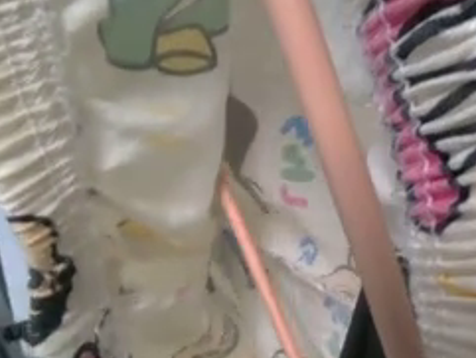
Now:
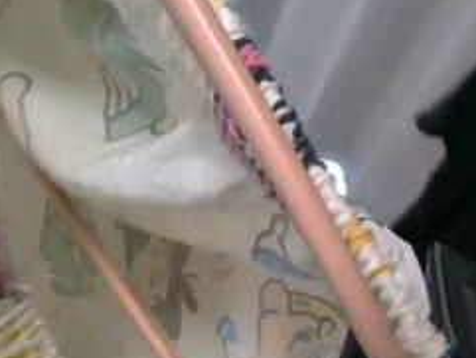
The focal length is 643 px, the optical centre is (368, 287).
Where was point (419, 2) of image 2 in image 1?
out of view
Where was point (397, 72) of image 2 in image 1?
out of view
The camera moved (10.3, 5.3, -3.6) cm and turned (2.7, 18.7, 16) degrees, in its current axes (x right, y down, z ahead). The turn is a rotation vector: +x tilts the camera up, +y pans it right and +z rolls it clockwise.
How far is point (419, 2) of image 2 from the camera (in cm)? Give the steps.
Match in image 1: out of view, so can't triangulate
Depth: about 123.0 cm
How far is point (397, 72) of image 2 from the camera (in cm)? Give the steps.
Match in image 1: out of view, so can't triangulate
Depth: about 133.5 cm
